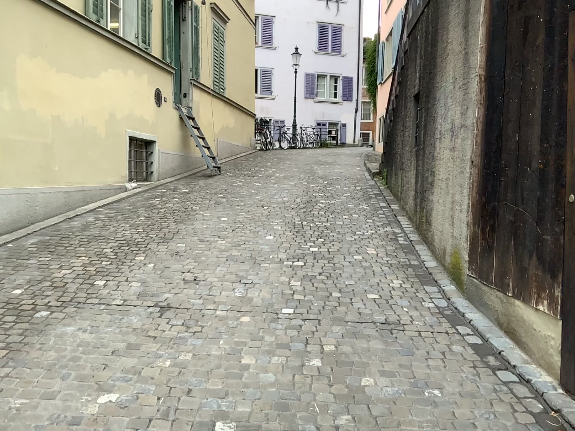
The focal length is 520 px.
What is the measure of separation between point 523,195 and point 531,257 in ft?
1.37

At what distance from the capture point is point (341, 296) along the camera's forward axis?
4.39 metres

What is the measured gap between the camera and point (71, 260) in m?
4.91

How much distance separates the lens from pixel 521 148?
135 inches

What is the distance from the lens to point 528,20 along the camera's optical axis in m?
3.37

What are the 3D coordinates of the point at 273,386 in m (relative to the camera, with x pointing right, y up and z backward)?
(-0.08, -0.96, -2.90)

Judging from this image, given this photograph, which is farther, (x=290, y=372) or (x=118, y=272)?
(x=118, y=272)

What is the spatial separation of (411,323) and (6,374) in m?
2.71

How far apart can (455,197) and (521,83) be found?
4.73 ft

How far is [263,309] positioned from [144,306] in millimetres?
913

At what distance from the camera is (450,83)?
16.3 feet

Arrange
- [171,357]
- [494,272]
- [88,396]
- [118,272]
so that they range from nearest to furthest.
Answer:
1. [88,396]
2. [171,357]
3. [494,272]
4. [118,272]

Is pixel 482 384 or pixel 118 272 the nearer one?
pixel 482 384

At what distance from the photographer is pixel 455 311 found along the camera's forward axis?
4244 mm

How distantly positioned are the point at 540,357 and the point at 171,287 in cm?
282

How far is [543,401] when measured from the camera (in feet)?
9.46

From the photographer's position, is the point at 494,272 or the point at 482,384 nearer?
the point at 482,384

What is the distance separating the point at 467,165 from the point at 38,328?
3507 millimetres

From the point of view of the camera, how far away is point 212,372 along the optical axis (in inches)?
119

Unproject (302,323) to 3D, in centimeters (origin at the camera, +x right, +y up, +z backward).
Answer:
(11, -79, -379)

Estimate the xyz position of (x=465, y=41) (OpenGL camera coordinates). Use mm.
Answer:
(1550, 1512, -4516)

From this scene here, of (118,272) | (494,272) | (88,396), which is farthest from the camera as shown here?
(118,272)

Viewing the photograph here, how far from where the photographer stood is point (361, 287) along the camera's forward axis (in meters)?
4.66
